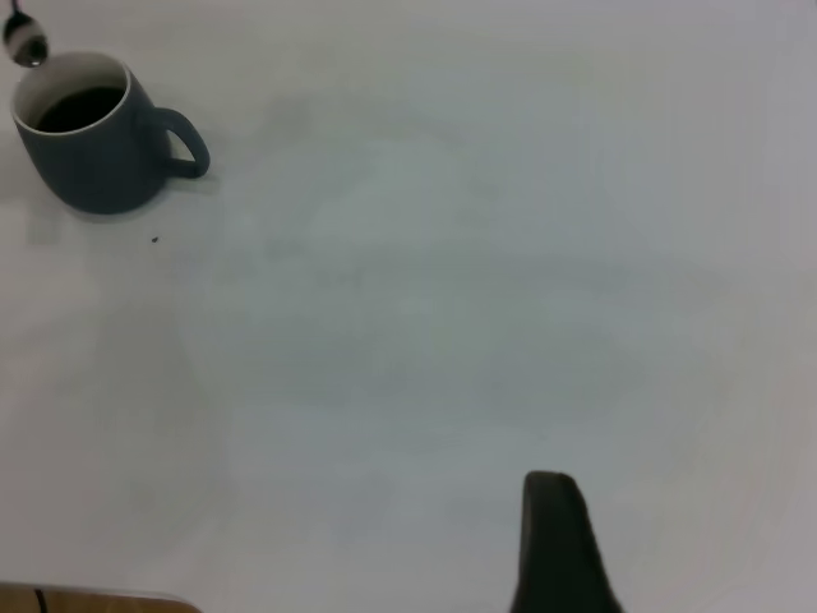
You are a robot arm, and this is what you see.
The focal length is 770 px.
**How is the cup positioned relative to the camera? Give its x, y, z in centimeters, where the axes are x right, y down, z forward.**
(-20.4, -10.2, 54.3)

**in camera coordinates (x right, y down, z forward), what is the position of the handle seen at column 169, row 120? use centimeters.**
(-16.3, -13.5, 54.8)

